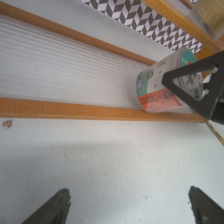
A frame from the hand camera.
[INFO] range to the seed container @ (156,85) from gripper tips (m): 0.158
